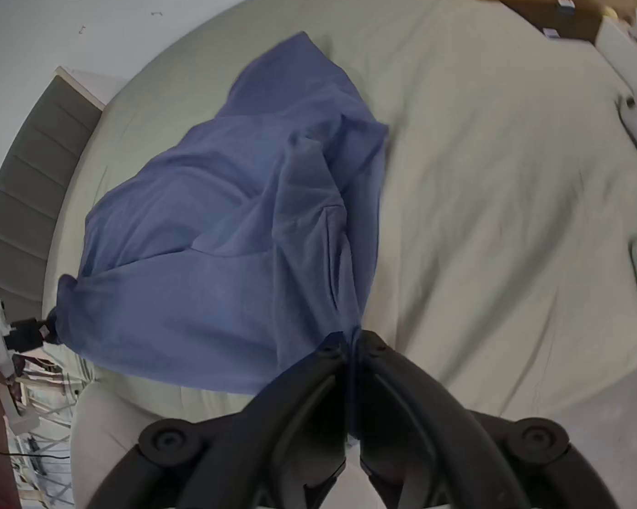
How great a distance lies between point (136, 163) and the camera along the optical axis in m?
0.43

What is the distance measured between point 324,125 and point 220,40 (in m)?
0.57

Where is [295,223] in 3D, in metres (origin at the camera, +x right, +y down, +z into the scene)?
(-0.018, -0.024, 0.203)

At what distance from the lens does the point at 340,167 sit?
226 millimetres

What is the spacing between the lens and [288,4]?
1.463 feet

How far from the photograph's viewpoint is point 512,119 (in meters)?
0.19

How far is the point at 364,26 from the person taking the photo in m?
0.31

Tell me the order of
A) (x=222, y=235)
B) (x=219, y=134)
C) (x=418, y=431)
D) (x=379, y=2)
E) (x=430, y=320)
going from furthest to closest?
(x=379, y=2) > (x=219, y=134) > (x=222, y=235) > (x=430, y=320) > (x=418, y=431)

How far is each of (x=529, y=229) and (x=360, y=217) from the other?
0.15 m

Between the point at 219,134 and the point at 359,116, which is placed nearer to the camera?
the point at 359,116

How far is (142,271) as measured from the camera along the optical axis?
30.1 centimetres

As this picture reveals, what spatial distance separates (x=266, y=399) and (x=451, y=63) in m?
0.37

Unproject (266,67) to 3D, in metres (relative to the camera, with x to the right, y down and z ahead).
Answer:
(-0.083, -0.265, 0.306)

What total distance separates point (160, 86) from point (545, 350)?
928 mm

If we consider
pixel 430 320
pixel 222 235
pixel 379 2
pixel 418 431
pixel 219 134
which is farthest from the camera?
pixel 379 2

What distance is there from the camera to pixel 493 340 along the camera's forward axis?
6.34 inches

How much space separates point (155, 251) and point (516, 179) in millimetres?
413

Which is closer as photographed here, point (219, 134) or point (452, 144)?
point (452, 144)

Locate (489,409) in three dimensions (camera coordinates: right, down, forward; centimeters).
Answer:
(12.7, 12.5, 14.9)

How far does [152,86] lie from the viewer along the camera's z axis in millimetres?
584

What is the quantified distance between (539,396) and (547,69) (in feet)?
1.25

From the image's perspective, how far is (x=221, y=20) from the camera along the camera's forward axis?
0.59 m

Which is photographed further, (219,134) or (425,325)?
(219,134)
